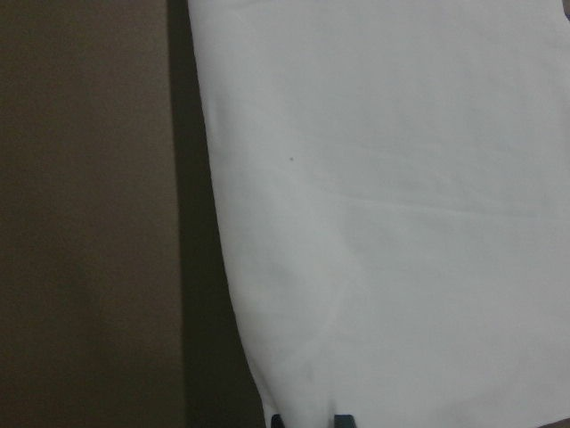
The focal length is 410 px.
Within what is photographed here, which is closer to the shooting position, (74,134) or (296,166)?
(74,134)

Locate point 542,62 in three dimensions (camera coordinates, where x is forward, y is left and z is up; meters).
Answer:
(0.320, -0.200, 0.119)

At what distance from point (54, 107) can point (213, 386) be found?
0.114 m

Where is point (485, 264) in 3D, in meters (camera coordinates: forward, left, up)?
(0.245, -0.118, -0.028)

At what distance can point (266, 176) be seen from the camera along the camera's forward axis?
0.572 ft

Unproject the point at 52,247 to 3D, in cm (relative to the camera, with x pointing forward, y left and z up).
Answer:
(13.4, 7.6, -1.0)

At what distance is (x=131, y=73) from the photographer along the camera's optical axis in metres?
0.158

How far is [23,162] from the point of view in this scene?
0.134 meters

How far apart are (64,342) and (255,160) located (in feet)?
0.313

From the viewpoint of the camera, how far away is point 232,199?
167 mm

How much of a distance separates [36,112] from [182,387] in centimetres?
10.7

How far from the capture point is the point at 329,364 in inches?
6.90

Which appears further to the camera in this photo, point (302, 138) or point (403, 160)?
point (403, 160)

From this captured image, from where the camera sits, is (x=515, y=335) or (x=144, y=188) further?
(x=515, y=335)

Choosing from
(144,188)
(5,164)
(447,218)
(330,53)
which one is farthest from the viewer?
(447,218)

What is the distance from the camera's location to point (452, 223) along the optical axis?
23.6 centimetres

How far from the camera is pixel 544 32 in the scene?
33.0cm

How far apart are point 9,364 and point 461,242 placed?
0.218 metres

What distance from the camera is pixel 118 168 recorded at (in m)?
0.149

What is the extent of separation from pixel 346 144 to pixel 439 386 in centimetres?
13.0

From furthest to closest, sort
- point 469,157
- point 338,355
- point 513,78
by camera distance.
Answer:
point 513,78, point 469,157, point 338,355

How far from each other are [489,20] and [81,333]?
318 mm

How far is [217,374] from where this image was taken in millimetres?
154
